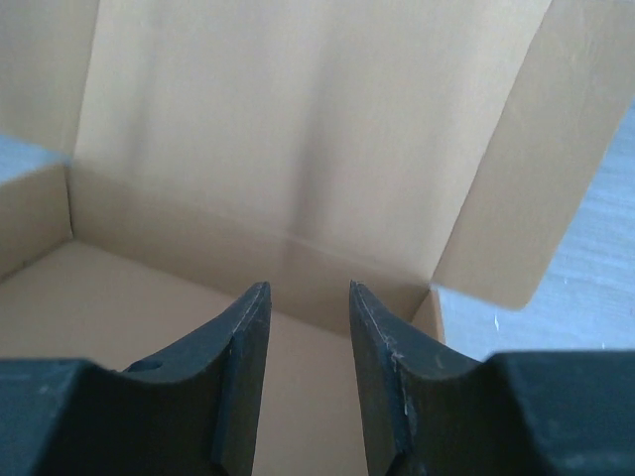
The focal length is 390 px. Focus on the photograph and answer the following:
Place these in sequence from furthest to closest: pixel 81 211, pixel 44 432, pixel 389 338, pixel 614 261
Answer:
pixel 81 211
pixel 614 261
pixel 389 338
pixel 44 432

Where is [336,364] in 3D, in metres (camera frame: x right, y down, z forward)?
(0.016, 0.081, 0.260)

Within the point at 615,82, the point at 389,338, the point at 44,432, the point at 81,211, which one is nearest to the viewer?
the point at 44,432

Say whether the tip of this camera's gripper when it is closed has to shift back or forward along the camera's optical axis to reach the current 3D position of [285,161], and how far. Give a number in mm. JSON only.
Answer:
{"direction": "forward", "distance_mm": 103}

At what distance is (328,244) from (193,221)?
3.72 inches

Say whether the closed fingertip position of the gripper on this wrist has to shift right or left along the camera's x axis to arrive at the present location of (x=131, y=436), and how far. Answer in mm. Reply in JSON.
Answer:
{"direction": "left", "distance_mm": 19}

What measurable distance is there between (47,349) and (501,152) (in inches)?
11.39

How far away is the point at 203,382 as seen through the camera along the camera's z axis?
62 millimetres

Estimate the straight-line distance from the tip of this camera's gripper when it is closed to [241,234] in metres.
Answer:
0.130

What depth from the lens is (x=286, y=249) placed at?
0.878 ft

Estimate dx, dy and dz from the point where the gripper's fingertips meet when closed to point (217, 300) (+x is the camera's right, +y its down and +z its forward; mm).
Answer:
(-65, 24, 127)

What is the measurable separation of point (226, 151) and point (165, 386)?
0.739 feet

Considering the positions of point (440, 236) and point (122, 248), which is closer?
point (440, 236)

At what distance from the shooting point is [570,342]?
0.861 ft

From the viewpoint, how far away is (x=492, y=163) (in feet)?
0.781

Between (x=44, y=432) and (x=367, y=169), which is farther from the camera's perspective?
(x=367, y=169)

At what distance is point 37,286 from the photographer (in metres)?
0.249

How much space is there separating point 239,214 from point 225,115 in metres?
0.065

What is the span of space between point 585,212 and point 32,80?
0.367 m

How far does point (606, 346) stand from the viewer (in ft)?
0.855

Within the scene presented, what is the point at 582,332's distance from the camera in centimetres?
26.0

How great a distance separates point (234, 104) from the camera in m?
0.246

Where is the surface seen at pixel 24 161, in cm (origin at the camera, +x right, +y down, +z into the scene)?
(-20.3, -5.8, 27.2)

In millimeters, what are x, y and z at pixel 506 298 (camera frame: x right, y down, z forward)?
(130, 38, 259)

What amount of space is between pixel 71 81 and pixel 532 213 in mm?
309

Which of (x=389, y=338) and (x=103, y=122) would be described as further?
(x=103, y=122)

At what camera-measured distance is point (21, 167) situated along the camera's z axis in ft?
0.896
